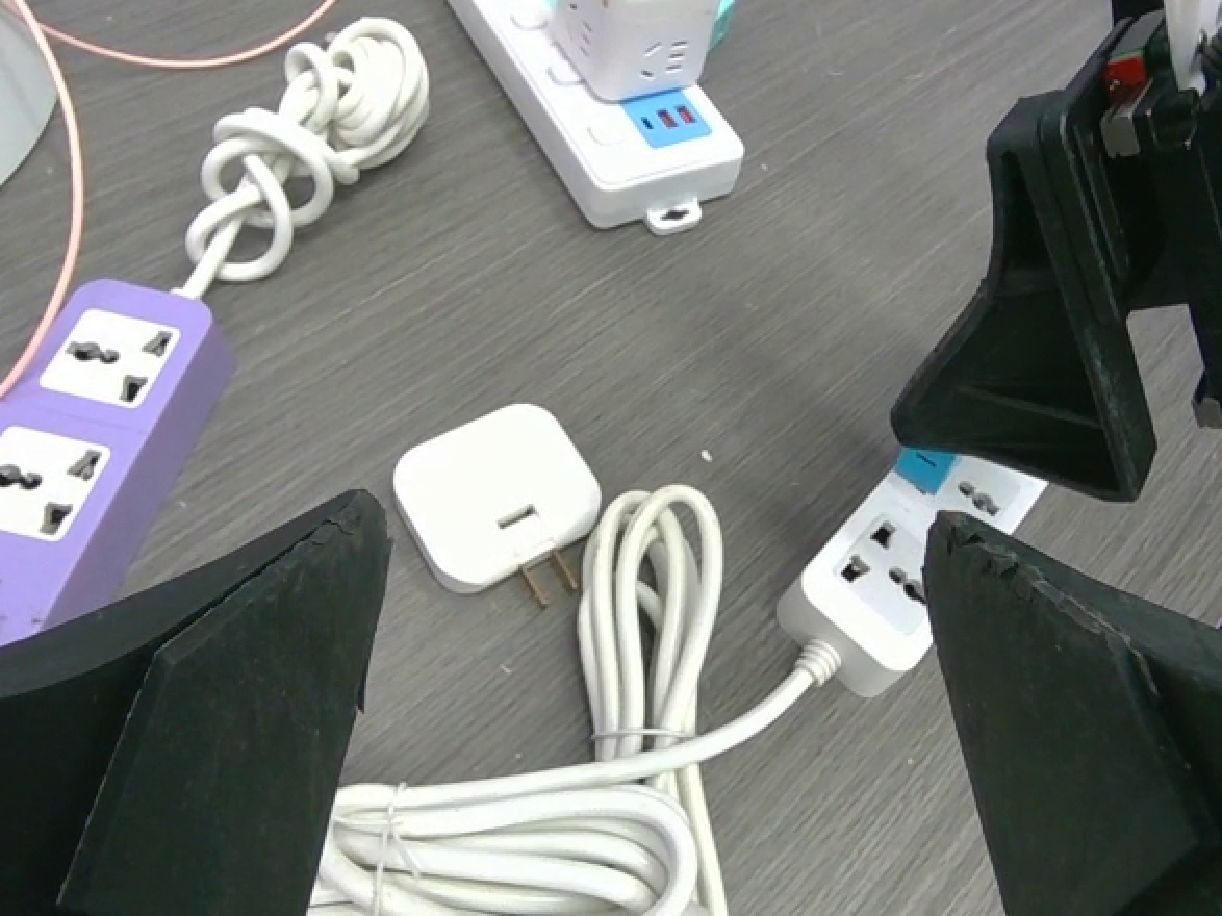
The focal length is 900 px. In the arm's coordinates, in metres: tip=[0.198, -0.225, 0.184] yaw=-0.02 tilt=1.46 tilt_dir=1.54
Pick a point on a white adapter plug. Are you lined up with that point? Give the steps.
White adapter plug: pixel (494, 484)
Where the gripper would land if lowered vertically: (571, 767)
Offset right in the image ≈ -0.034 m
Offset up in the image ≈ 0.091 m
Image right, in the arm's axes = (cos(yaw), sin(yaw)) = (cos(-0.02), sin(-0.02)) = (1.000, -0.020)
Image up, in the arm's axes = (-sin(yaw), cos(yaw)) = (0.020, 1.000)
Move = offset right · image right + offset up · image up = -0.034 · (1.000, -0.020) + 0.091 · (0.020, 1.000) = (-0.032, 0.092) m
Target = tip + move = (0.198, -0.225) + (-0.032, 0.092) = (0.166, -0.133) m
Distance to move = √((-0.032)² + 0.092²) = 0.097 m
Lined up (within 0.02 m)? 0.097 ≥ 0.02, so no
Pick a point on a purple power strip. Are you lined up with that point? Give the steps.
Purple power strip: pixel (21, 546)
Where the gripper would land if lowered vertically: (571, 767)
Offset right in the image ≈ -0.170 m
Offset up in the image ≈ 0.049 m
Image right, in the arm's axes = (cos(yaw), sin(yaw)) = (cos(-0.02), sin(-0.02)) = (1.000, -0.020)
Image up, in the arm's axes = (-sin(yaw), cos(yaw)) = (0.020, 1.000)
Move = offset right · image right + offset up · image up = -0.170 · (1.000, -0.020) + 0.049 · (0.020, 1.000) = (-0.169, 0.052) m
Target = tip + move = (0.198, -0.225) + (-0.169, 0.052) = (0.029, -0.173) m
Distance to move = √((-0.169)² + 0.052²) = 0.177 m
Lined up (within 0.02 m)? 0.177 ≥ 0.02, so no
